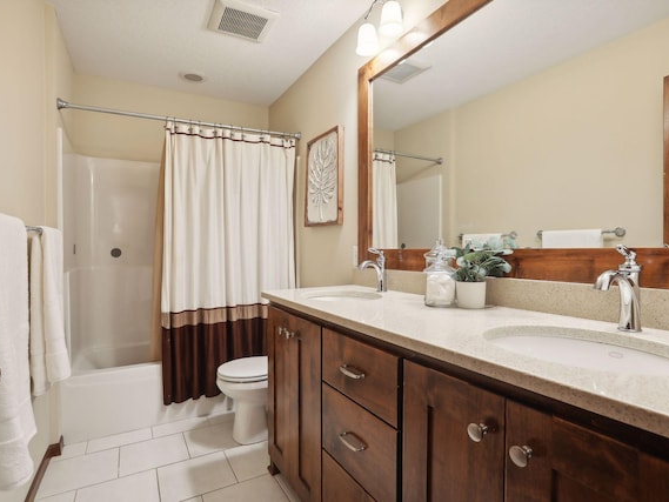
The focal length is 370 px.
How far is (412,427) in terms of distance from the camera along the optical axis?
0.84m

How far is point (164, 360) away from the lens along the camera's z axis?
7.52ft

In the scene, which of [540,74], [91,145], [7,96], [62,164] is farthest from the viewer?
[91,145]

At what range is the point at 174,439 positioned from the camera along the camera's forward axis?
84.5 inches

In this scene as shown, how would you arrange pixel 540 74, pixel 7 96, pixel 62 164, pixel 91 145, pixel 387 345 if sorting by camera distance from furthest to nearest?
1. pixel 91 145
2. pixel 62 164
3. pixel 7 96
4. pixel 540 74
5. pixel 387 345

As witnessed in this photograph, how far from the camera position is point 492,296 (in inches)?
50.7

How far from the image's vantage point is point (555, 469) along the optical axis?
1.82 feet

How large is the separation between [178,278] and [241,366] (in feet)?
2.21

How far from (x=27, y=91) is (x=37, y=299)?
0.92m

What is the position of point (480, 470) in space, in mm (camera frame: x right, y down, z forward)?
(273, 411, 677)

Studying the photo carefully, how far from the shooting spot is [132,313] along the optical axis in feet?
9.63

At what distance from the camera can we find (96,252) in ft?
9.31

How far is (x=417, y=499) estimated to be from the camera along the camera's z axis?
0.83 meters

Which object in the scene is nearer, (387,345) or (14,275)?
(387,345)

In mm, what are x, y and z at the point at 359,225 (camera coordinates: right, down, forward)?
(138, -143, 2028)

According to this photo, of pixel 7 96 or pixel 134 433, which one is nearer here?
pixel 7 96

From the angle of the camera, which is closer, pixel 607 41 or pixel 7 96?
pixel 607 41

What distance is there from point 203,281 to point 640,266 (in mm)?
2221

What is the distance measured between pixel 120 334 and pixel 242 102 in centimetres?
213

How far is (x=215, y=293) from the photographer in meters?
2.40

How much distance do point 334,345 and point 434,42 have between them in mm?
1297

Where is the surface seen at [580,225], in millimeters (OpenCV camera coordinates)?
(716, -75, 1046)

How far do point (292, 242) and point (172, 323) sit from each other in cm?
93
